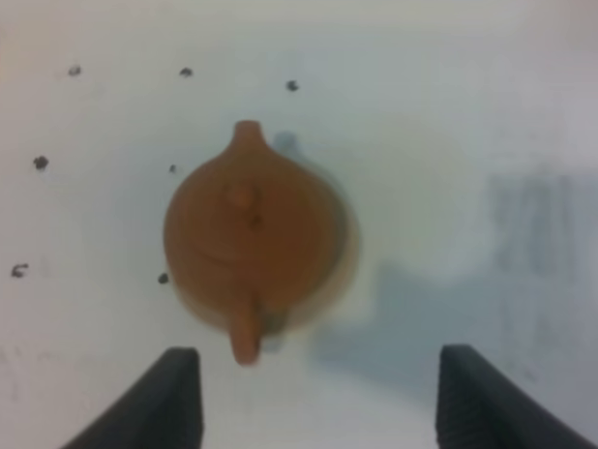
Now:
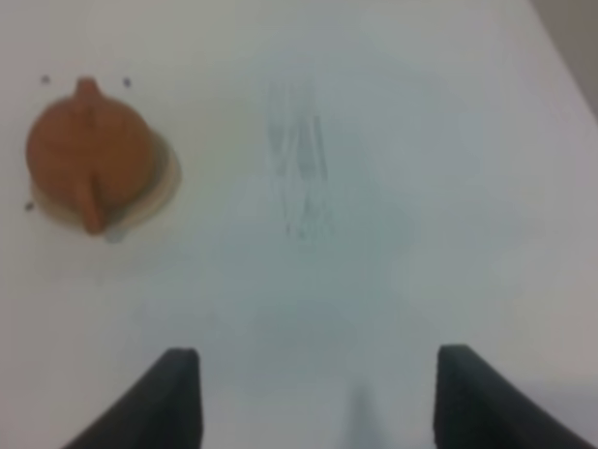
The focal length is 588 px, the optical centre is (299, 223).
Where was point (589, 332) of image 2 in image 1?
out of view
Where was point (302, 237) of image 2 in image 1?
[528, 390]
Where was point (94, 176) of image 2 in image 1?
[253, 298]
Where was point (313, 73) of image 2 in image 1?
[554, 96]
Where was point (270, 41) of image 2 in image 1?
[492, 35]
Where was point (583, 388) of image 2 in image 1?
out of view
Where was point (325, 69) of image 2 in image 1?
[574, 91]
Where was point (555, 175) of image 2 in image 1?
out of view
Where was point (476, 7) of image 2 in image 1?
out of view
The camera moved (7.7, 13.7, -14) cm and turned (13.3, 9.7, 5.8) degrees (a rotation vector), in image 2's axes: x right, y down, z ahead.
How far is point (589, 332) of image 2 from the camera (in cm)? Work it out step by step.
Match in image 1: out of view, so can't triangulate
Depth ≈ 40.2 cm
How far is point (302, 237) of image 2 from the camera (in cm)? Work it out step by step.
Match in image 1: (528, 390)
Lens distortion: small
Without the rotation = (528, 390) rotated by (-13.3, -9.7, -5.8) degrees = (458, 516)
Shift in y = 516 - 237 = 279 px
Pixels from centre = 516 - 223 = 293 px
Depth = (focal length * move down - pixels from centre * move ahead) / shift = (588 * 13.7 - 293 * (-14)) / 279 = (8055.6 - (-4102)) / 279 = 12157.6 / 279 = 43.6 cm
